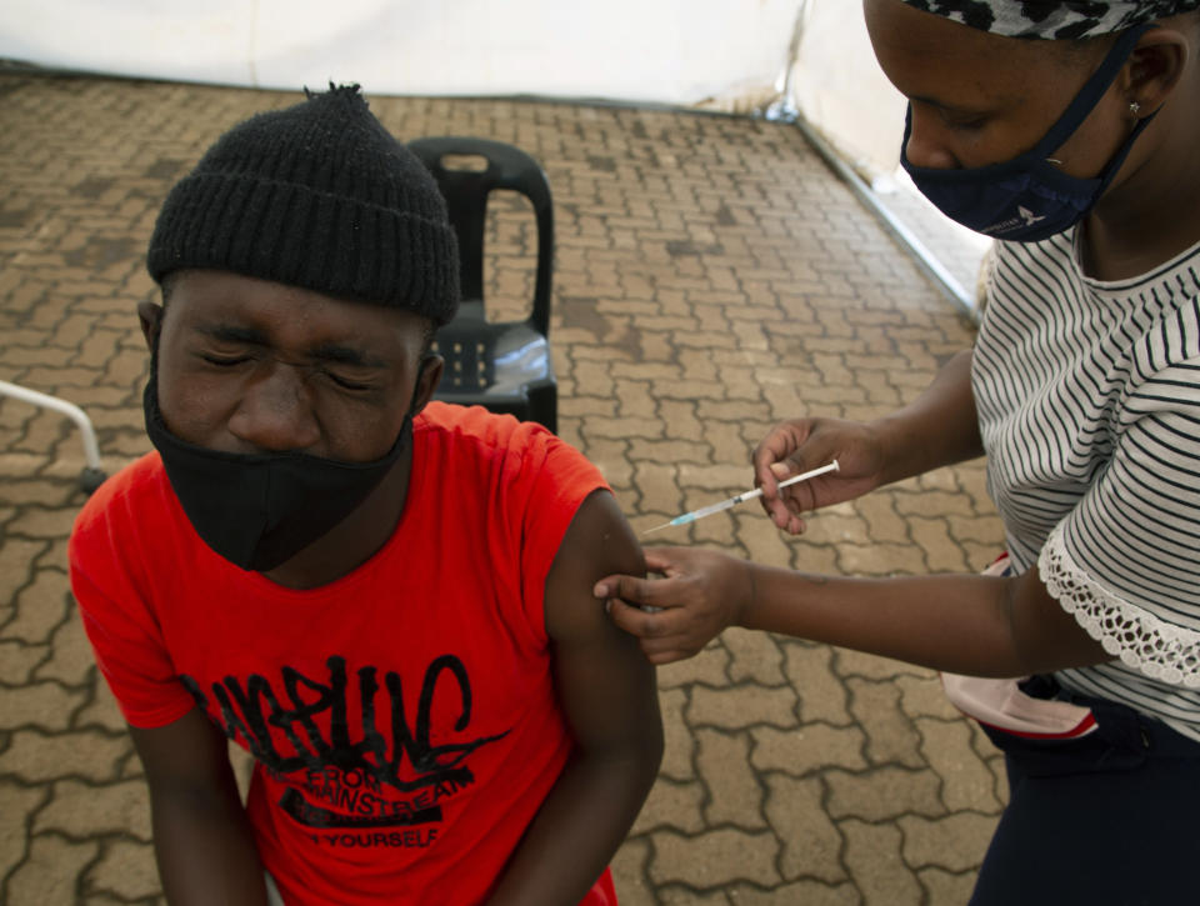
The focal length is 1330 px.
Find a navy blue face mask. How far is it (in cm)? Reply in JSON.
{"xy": [1030, 174], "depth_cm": 73.8}
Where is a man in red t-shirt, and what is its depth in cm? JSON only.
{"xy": [351, 561], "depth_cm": 81.1}
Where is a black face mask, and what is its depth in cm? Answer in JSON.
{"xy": [263, 490], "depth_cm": 73.0}
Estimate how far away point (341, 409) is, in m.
0.742
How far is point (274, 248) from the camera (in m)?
0.704
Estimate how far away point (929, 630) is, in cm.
84.3
